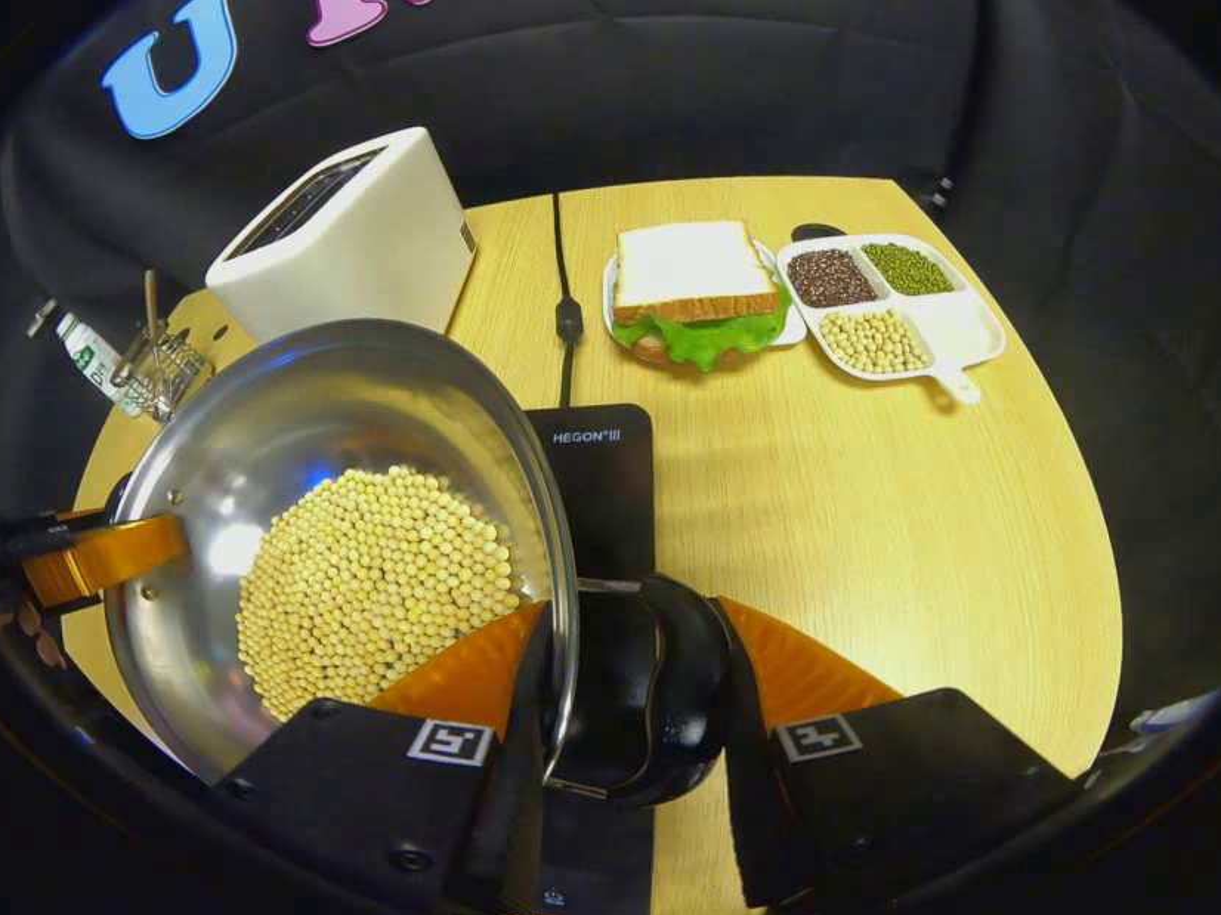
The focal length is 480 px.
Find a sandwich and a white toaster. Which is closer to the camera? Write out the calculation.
Sandwich: at (701, 305), depth ≈ 28.0 cm
White toaster: at (352, 250), depth ≈ 24.4 cm
Compare the depths: 24.4 < 28.0
Answer: white toaster
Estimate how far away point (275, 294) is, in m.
0.229
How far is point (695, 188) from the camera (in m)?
0.472
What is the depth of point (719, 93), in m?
0.497
